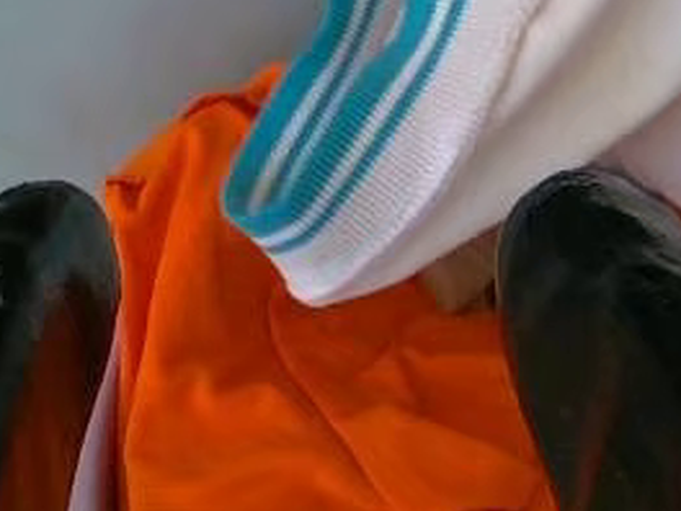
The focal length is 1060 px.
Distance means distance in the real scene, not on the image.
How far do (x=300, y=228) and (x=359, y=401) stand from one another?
52 millimetres

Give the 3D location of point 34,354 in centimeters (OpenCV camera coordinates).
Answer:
(-2.1, 0.7, 7.1)

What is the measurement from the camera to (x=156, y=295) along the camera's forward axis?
0.28 m

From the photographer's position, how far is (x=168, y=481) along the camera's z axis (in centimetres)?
25.6

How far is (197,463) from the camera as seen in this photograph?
0.26 m

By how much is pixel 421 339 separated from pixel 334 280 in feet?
0.17

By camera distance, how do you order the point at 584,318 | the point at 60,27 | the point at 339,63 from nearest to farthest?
the point at 584,318 < the point at 339,63 < the point at 60,27

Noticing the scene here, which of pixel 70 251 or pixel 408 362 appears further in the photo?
pixel 408 362

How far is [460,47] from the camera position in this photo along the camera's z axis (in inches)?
8.75

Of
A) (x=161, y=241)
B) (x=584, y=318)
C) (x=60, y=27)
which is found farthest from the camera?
(x=60, y=27)

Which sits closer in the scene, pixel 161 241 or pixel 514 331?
pixel 514 331

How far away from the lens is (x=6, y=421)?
6.6 cm

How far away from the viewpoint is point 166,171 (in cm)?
29.0

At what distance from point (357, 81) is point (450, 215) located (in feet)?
0.12

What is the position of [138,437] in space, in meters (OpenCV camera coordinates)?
(-0.050, 0.045, 0.260)

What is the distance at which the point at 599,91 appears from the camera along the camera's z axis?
0.24 meters

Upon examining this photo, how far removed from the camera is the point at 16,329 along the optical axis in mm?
71

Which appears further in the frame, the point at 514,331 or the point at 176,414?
the point at 176,414

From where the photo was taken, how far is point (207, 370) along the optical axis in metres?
0.27

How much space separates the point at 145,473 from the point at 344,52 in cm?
11.2

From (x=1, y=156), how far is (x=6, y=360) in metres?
0.31

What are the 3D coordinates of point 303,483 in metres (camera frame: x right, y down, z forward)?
(-0.010, 0.055, 0.258)
